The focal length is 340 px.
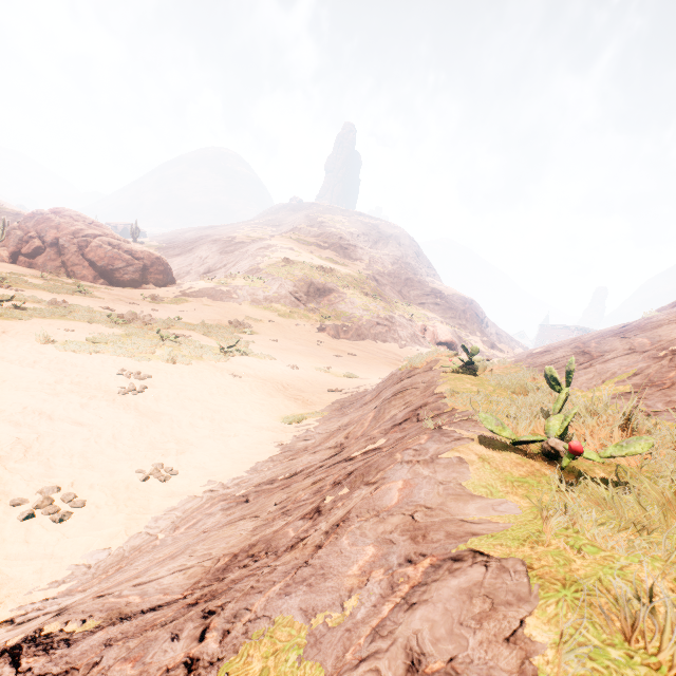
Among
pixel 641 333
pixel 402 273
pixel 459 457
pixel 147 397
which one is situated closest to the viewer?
pixel 459 457

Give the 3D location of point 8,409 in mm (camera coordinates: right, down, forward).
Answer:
(-5529, 1198, 5680)

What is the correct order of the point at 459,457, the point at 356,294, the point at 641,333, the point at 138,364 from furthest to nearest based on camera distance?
the point at 356,294 → the point at 138,364 → the point at 641,333 → the point at 459,457

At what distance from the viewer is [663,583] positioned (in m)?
0.79

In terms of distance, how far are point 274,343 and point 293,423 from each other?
11.8 m

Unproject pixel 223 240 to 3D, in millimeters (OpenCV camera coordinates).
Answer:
(-18913, -16124, 55781)

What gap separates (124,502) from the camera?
409cm

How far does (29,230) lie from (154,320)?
18.0 m

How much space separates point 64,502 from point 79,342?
7464mm

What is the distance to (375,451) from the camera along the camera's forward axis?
310cm

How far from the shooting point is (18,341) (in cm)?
901

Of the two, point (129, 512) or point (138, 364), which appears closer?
point (129, 512)

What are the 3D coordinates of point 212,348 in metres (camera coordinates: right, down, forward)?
(-5.09, 0.41, 13.73)

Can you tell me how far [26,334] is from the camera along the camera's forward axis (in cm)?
979

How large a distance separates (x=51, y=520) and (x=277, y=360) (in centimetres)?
1114

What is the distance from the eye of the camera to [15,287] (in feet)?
51.3

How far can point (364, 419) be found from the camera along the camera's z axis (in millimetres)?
4922

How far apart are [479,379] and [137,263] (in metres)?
27.8

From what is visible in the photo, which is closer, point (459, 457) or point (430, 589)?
point (430, 589)

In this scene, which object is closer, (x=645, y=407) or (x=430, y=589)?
(x=430, y=589)

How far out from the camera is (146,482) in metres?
4.55

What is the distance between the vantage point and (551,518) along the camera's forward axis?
3.30ft

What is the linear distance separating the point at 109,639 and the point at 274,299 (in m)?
28.5
